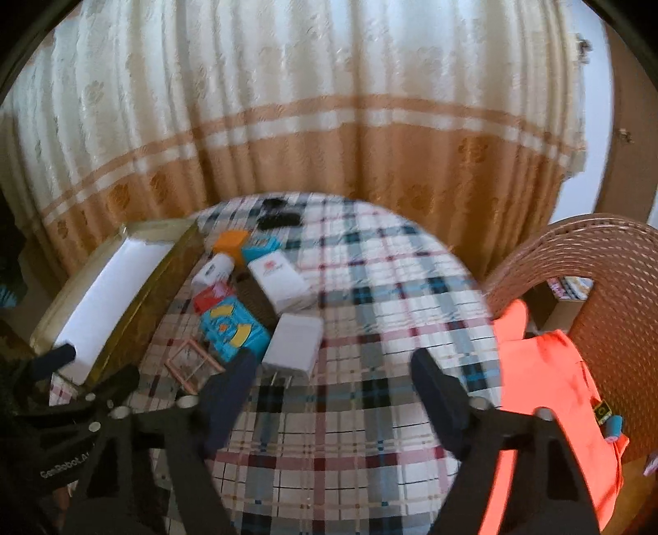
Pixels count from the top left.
Operator: Tell me the depth offset from pixel (212, 282) to pixel (143, 159). [centimeters]
Robot: 15.4cm.
Operator: Tell me the depth offset from pixel (401, 415) to pixel (422, 158). [centimeters]
Robot: 34.8cm.
Operator: Tell me the depth offset from pixel (225, 100) to pixel (420, 224). [centimeters]
Robot: 25.0cm.
